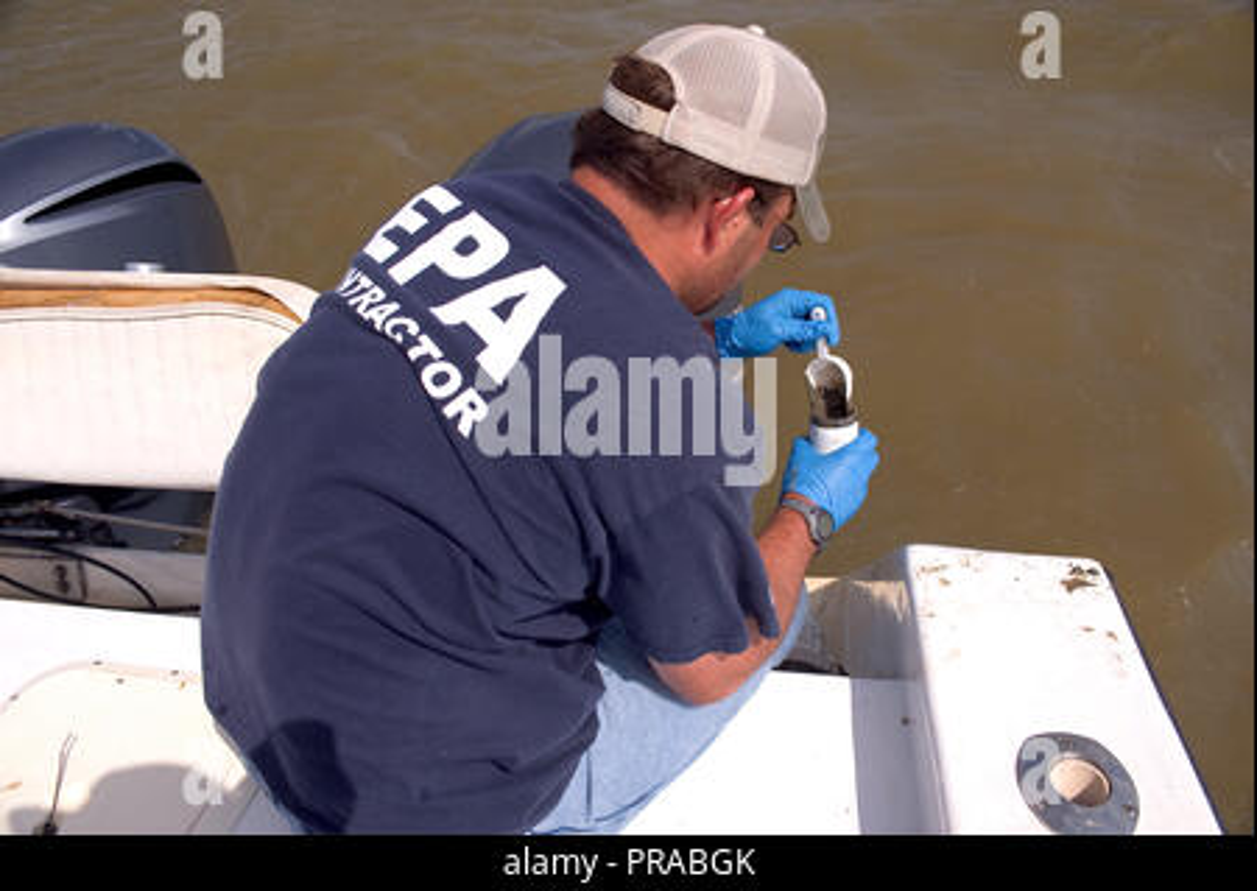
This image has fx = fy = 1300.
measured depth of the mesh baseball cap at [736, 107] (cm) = 115.7
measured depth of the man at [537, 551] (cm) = 106.1
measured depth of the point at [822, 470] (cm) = 142.0
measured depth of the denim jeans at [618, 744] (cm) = 126.0
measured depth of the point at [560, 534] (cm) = 105.5
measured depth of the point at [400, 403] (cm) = 103.8
